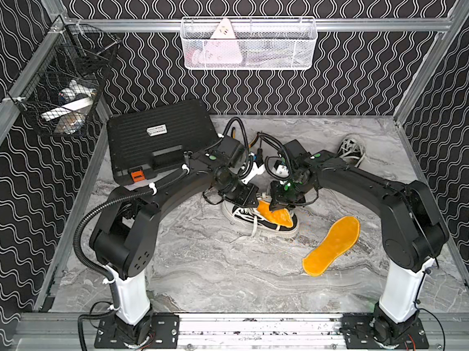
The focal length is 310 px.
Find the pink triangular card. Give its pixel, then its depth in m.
(216, 52), 0.896 m
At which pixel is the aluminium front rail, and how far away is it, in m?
(46, 335), 0.762 m
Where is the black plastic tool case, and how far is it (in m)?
(141, 143), 1.057 m
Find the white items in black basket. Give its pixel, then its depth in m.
(69, 118), 0.839 m
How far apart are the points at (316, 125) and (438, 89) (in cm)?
42.2
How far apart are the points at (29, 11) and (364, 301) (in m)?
1.179
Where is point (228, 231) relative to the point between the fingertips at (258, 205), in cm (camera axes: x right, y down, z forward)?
-8.6, 9.0, 5.3
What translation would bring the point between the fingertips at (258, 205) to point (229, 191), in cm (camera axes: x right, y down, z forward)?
-7.9, -5.2, -10.2
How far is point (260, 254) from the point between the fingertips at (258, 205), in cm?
14.4
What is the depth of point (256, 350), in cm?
74.8
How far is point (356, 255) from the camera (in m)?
0.882
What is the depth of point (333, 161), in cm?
67.2
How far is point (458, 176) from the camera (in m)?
0.925
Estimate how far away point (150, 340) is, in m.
0.742
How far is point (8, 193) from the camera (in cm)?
74.2
